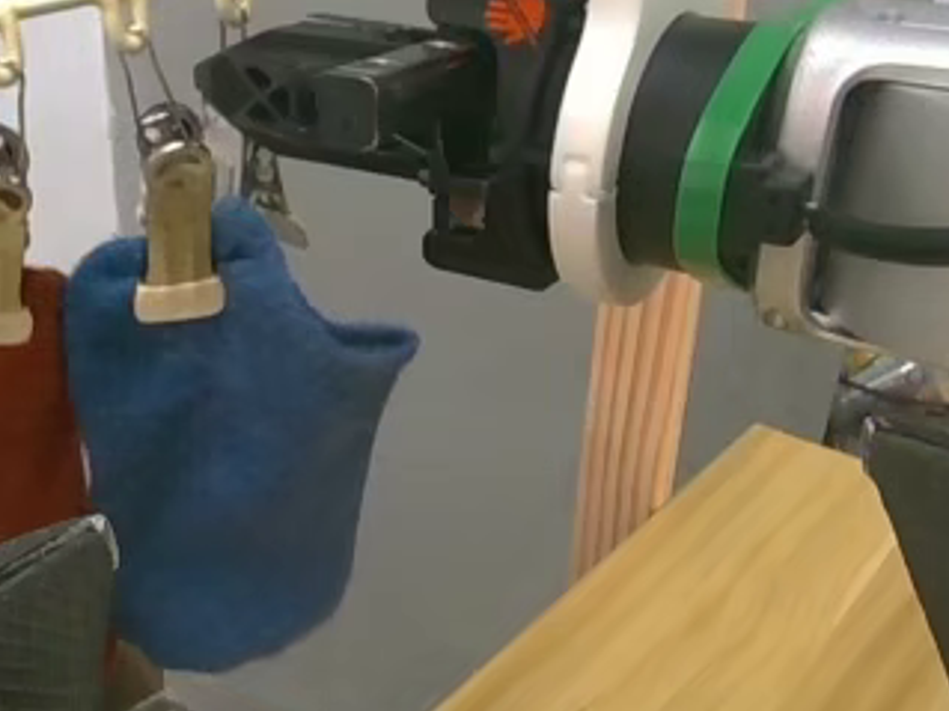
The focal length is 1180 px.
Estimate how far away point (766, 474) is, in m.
0.549
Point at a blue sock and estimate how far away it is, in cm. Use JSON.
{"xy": [233, 420], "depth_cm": 26.1}
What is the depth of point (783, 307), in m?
0.202
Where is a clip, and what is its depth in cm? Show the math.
Pixel: (179, 287)
Endpoints: (179, 105), (179, 319)
Size in pixels = 319 - 105 = 214 px
Physical size: about 4.2 cm
Depth = focal length * physical size / size in pixels = 1180 * 4.2 / 214 = 23.2 cm
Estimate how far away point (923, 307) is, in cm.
19.0
